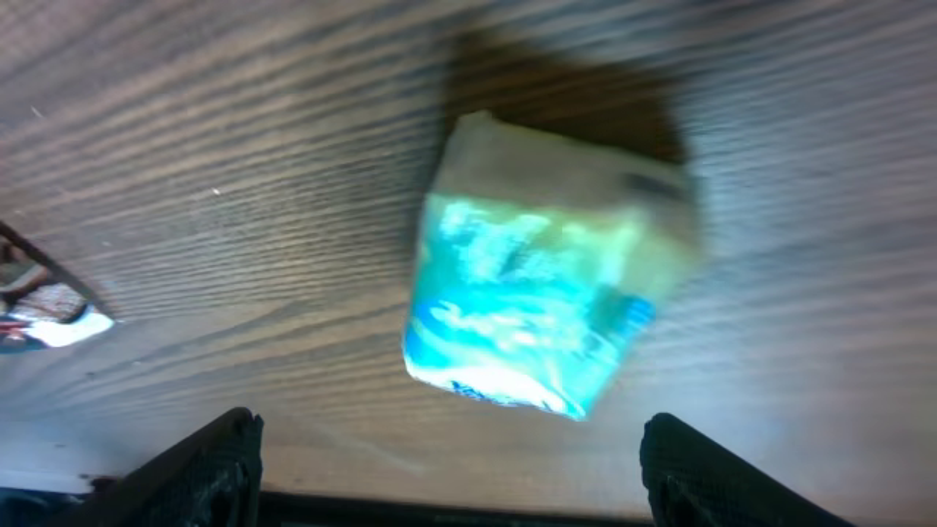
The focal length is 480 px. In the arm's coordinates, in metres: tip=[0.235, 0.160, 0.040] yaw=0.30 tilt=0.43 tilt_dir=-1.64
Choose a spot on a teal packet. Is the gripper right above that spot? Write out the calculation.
Teal packet: pixel (558, 251)
Going straight down, the gripper lands at: (477, 354)
Gap right in the picture: about 0.013 m
Gap up in the picture: about 0.033 m
Picture right, in the arm's axes = (cos(yaw), sin(yaw)) = (cos(0.30), sin(0.30)) = (0.955, 0.296)
Picture up, in the arm's axes = (-sin(yaw), cos(yaw)) = (-0.296, 0.955)
Move = gap right * picture right + gap up * picture up = 0.013 * (0.955, 0.296) + 0.033 * (-0.296, 0.955) = (0.003, 0.035) m
New position = tip + move = (0.235, 0.160) + (0.003, 0.035) = (0.238, 0.195) m
Distance to move = sqrt(0.003^2 + 0.035^2) = 0.035 m
Lined up (within 0.02 m)? 0.035 >= 0.02, so no
